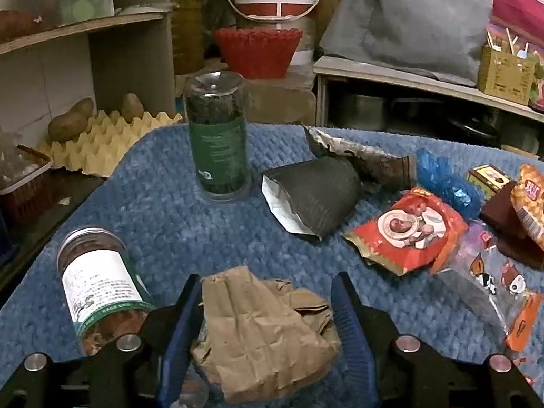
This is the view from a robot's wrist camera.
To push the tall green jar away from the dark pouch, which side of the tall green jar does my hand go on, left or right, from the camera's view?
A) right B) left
A) right
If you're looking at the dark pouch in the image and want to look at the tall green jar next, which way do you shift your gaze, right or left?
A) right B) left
B) left
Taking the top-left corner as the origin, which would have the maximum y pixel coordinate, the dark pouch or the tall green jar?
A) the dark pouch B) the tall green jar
A) the dark pouch
